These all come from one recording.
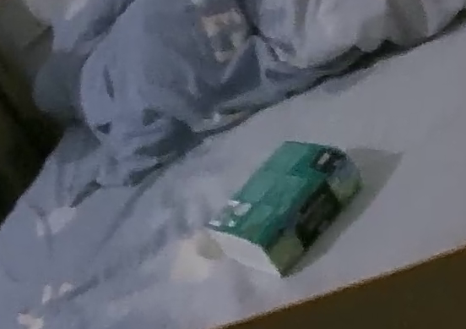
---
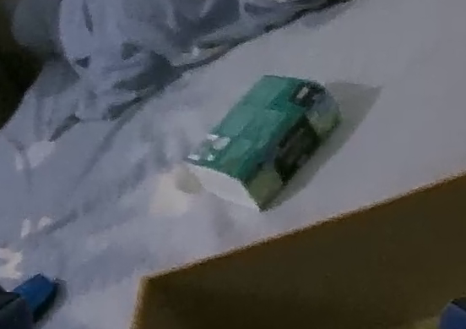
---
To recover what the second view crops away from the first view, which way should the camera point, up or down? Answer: Up
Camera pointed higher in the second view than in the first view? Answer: No
